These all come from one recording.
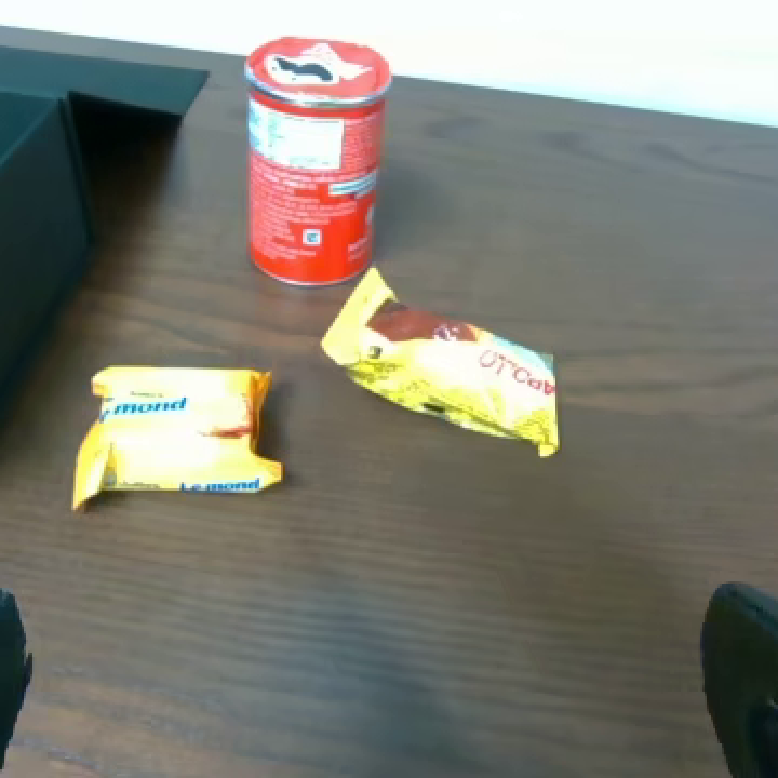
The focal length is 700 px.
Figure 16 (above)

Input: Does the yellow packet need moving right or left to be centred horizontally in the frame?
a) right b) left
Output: a
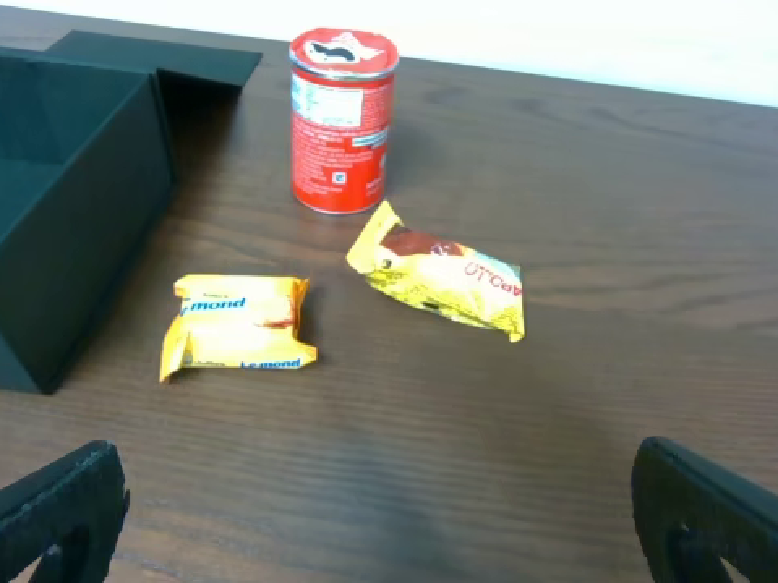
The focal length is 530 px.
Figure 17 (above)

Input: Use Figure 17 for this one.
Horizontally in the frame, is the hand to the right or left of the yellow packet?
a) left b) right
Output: b
